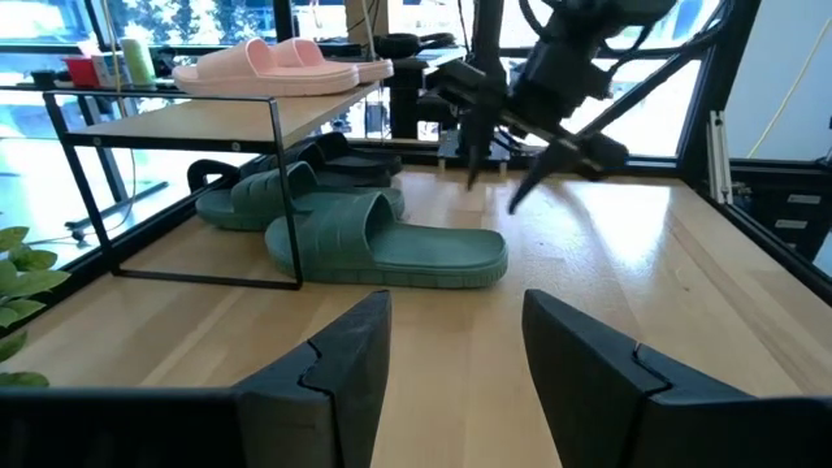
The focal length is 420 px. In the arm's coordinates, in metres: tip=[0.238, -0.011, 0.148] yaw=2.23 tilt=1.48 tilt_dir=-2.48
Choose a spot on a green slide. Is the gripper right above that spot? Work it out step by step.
Green slide: at (384, 247)
Spot straight below the gripper: below the image
Gap right in the image ≈ -0.045 m
Gap up in the image ≈ 0.292 m
Image right, in the arm's axes = (cos(yaw), sin(yaw)) = (cos(2.23), sin(2.23)) = (-0.612, 0.790)
Image up, in the arm's axes = (-sin(yaw), cos(yaw)) = (-0.790, -0.612)
Move = gap right × image right + gap up × image up = -0.045 × (-0.612, 0.790) + 0.292 × (-0.790, -0.612) = (-0.203, -0.214) m
Target = tip + move = (0.238, -0.011) + (-0.203, -0.214) = (0.035, -0.225) m
Length of the move = √((-0.203)² + (-0.214)²) = 0.295 m
Lined up (within 0.02 m)? 0.295 ≥ 0.02, so no
